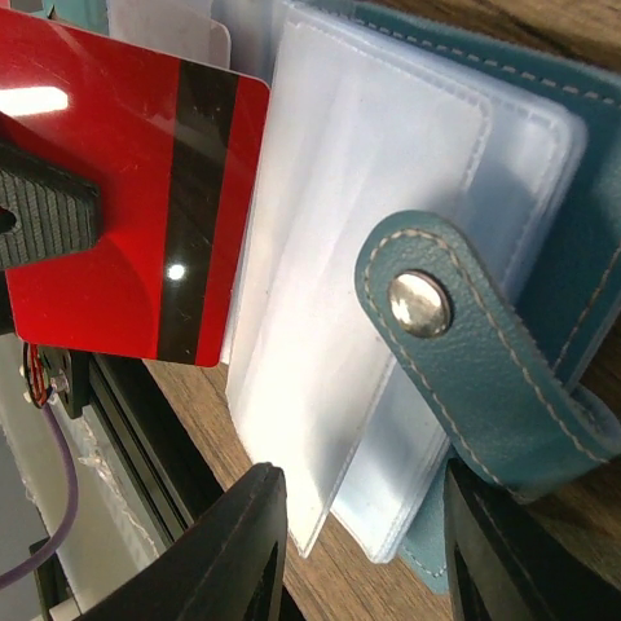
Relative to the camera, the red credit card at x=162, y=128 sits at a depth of 4 in.
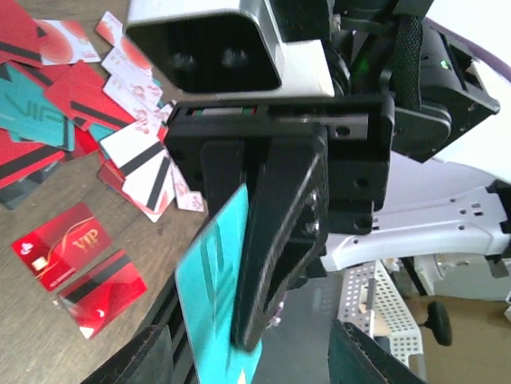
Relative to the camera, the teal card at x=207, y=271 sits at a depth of 4 in.
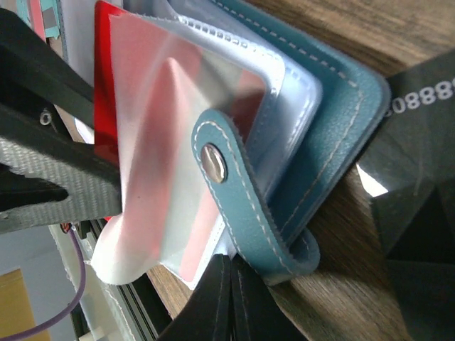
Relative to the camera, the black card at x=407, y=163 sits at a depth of 2 in.
